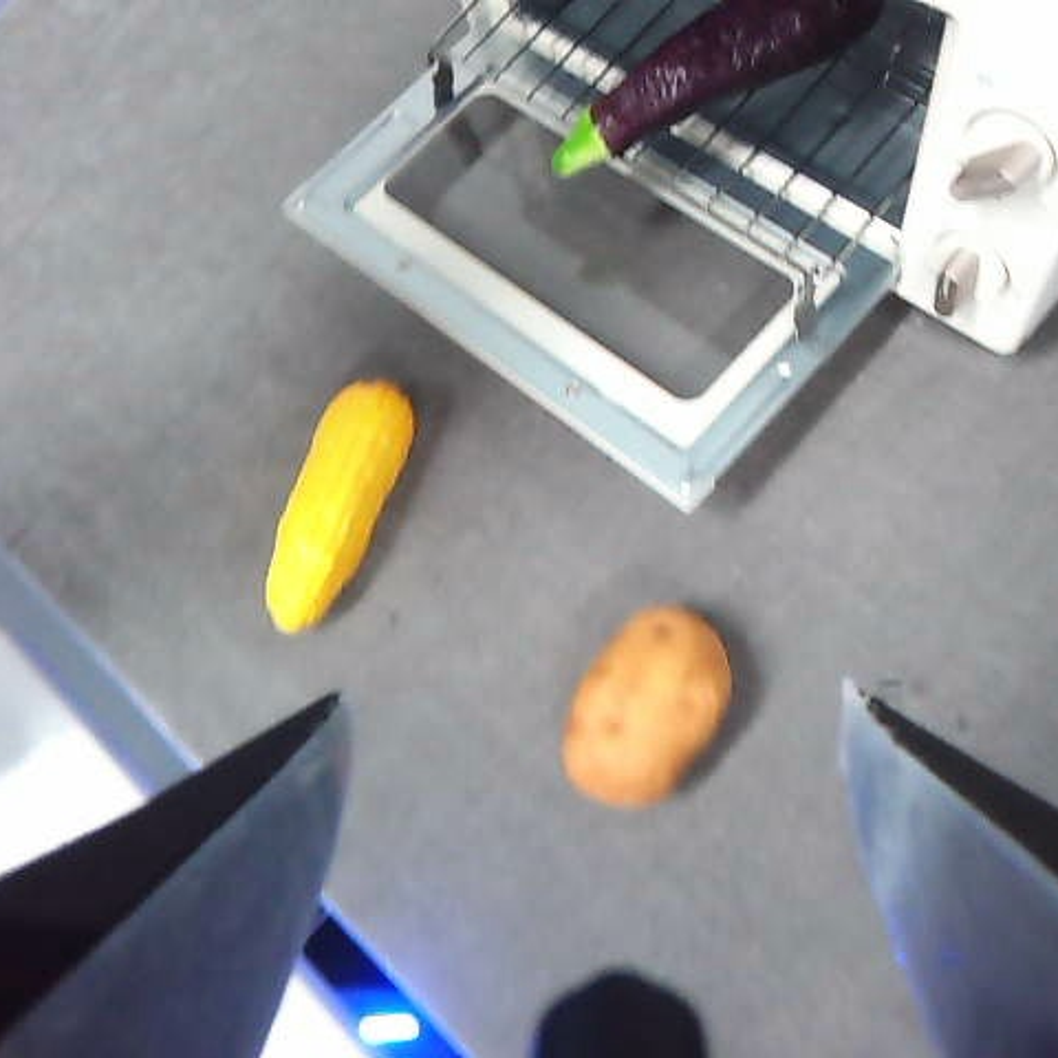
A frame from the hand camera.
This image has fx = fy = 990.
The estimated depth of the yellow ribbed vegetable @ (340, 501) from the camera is 19.3 in.
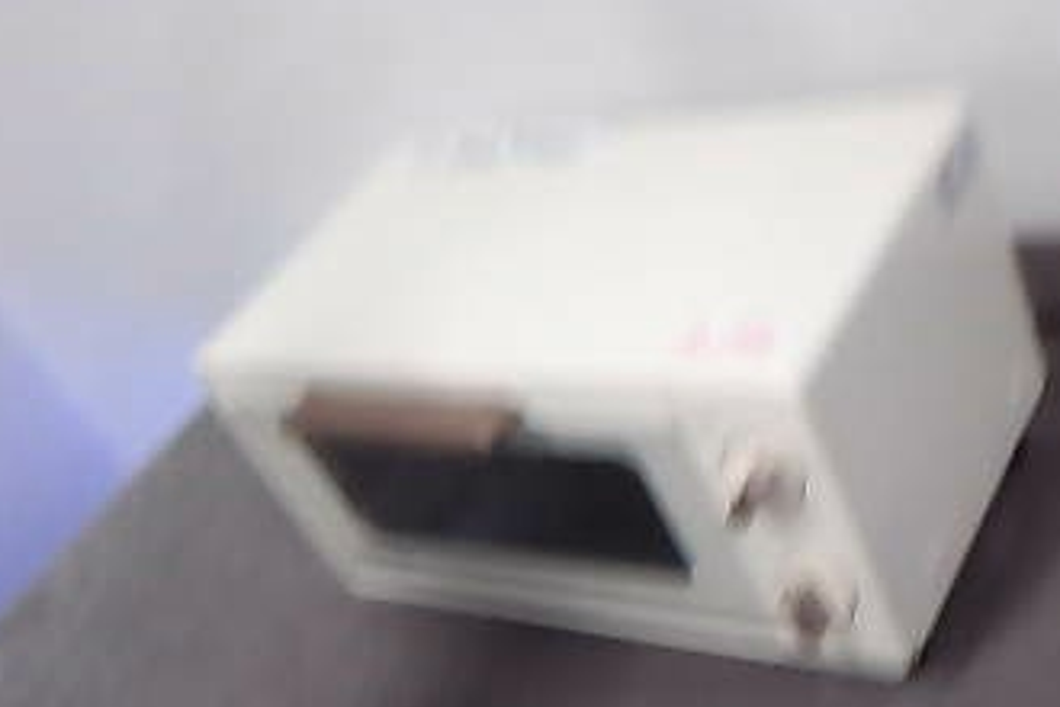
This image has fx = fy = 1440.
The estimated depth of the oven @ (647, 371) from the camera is 22.8 in.
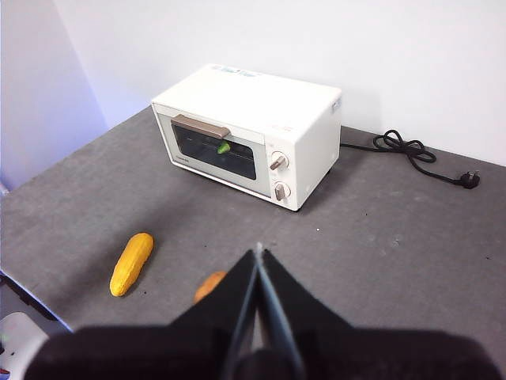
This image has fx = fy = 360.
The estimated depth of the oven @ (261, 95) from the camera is 29.1 in.
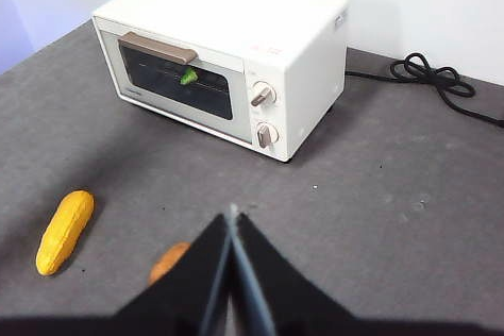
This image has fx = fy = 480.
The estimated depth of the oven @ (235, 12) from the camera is 28.7 in.
